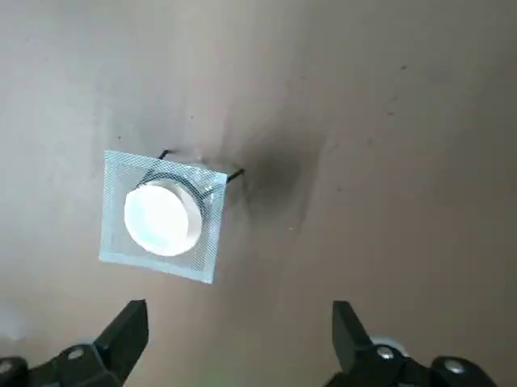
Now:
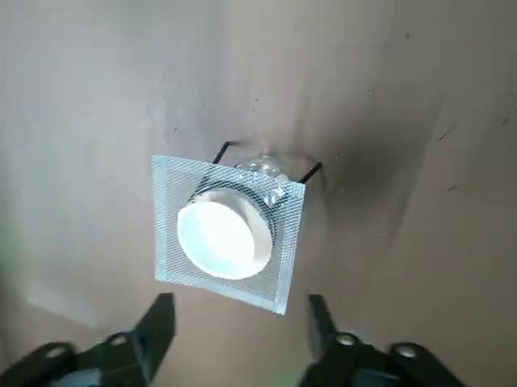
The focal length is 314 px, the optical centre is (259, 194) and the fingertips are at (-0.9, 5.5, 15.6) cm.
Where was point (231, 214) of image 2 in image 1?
[170, 198]
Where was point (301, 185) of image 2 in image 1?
[224, 176]
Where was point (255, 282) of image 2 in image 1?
[187, 257]
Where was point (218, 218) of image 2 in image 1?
[160, 202]
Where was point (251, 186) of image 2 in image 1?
[188, 178]
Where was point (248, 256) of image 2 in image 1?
[182, 235]
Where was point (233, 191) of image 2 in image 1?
[173, 181]
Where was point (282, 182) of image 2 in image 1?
[212, 175]
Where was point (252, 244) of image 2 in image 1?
[186, 223]
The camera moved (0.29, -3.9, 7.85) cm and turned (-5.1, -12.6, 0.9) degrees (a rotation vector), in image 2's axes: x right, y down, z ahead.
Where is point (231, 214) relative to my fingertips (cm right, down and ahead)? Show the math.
Match in image 1: (170, 198)
Lens distortion: small
Without the rotation = (170, 198) rotated by (5.1, 12.6, -0.9) degrees = (241, 171)
Shift in y = 171 - 214 = -43 px
Pixels from centre = 171 - 194 = -23 px
Depth = (focal length * move down - pixels from centre * move ahead) / shift = (314 * (-3.9) - (-23) * 7.85) / (-43) = (-1224.6 - (-180.55)) / (-43) = -1044.05 / (-43) = 24.3 cm
Right of the camera = (x - centre x) * depth / focal length = (231 - 259) * 24.3 / 314 = -2.2 cm
Down from the camera = (y - centre y) * depth / focal length = (214 - 194) * 24.3 / 314 = 1.5 cm
Offset = (right, down, depth) - fingertips = (-2.2, 1.5, 24.3) - (-0.9, 5.5, 15.6) = (-1.3, -4.0, 8.7) cm
Is that point where the fingertips would close? no
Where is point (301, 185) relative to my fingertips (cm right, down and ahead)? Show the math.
Match in image 1: (224, 176)
Lens distortion: small
Without the rotation = (224, 176) rotated by (5.1, 12.6, -0.9) degrees = (293, 148)
Shift in y = 148 - 185 = -37 px
Pixels from centre = 148 - 194 = -46 px
Depth = (focal length * move down - pixels from centre * move ahead) / shift = (314 * (-3.9) - (-46) * 7.85) / (-37) = (-1224.6 - (-361.1)) / (-37) = -863.5 / (-37) = 23.3 cm
Right of the camera = (x - centre x) * depth / focal length = (301 - 259) * 23.3 / 314 = 3.1 cm
Down from the camera = (y - centre y) * depth / focal length = (185 - 194) * 23.3 / 314 = -0.7 cm
Offset = (right, down, depth) - fingertips = (3.1, -0.7, 23.3) - (-0.9, 5.5, 15.6) = (4.0, -6.2, 7.7) cm
Is that point where the fingertips would close? no
